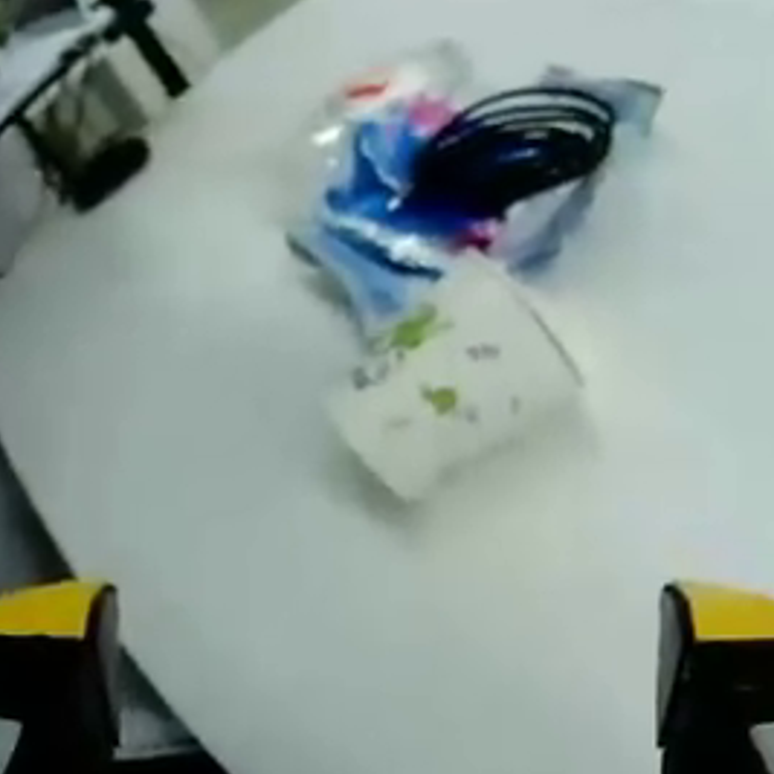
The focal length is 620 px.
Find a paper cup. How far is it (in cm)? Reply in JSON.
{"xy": [471, 369], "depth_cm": 21.0}
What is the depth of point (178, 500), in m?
0.295
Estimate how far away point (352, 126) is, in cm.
35.7
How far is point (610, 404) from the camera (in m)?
0.236
